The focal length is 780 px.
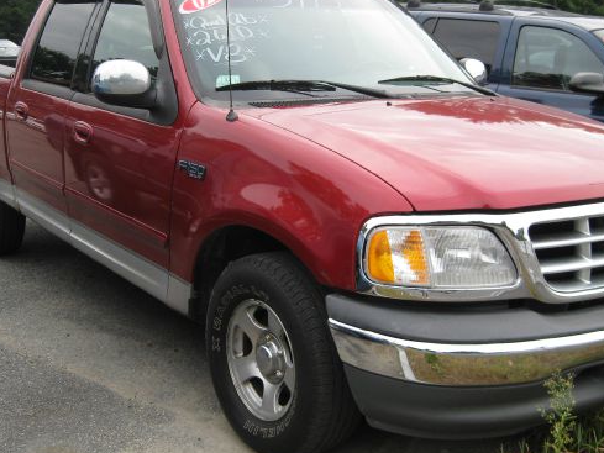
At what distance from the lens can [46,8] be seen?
4.97 m

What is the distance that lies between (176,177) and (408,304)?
1.27 m

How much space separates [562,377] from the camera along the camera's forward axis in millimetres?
2505

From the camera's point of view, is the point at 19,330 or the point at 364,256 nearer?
the point at 364,256

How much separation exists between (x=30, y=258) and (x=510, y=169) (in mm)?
4159

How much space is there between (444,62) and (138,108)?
1691 millimetres

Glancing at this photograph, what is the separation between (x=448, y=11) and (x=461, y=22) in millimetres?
313

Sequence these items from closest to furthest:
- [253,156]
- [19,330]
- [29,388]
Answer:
1. [253,156]
2. [29,388]
3. [19,330]

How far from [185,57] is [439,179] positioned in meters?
1.48

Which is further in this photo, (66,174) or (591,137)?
(66,174)

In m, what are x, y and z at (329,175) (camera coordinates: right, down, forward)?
(0.09, -0.17, 2.64)

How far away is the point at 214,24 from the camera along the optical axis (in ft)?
11.9

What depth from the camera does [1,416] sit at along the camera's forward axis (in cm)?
343

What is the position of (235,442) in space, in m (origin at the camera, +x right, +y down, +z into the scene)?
(-0.27, 0.89, 3.24)

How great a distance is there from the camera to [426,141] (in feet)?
9.41

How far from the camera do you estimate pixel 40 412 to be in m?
3.46

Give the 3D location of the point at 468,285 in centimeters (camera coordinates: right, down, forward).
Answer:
(52, 18, 246)

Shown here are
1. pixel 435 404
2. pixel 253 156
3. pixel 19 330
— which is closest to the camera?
pixel 435 404

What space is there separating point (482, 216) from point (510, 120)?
3.29 feet

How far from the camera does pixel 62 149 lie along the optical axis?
4204 millimetres

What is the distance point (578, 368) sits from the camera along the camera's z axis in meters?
2.52

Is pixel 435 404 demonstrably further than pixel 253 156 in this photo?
No

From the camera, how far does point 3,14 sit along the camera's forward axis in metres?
79.0
